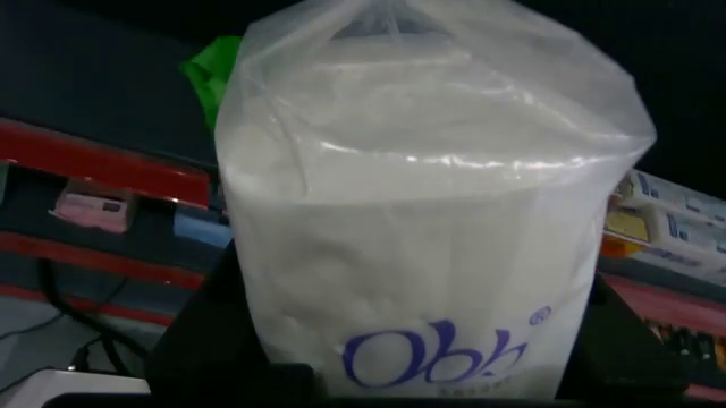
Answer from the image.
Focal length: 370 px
[request] camera to point [100, 81] longer than camera to point [44, 210]?
A) No
B) Yes
[reply] A)
[request] Estimate the camera's range to point [45, 58].
A) 352 millimeters
B) 591 millimeters
[reply] A)
[request] Which is further into the scene, point [197, 270] or point [622, 251]?
A) point [622, 251]
B) point [197, 270]
[reply] B)
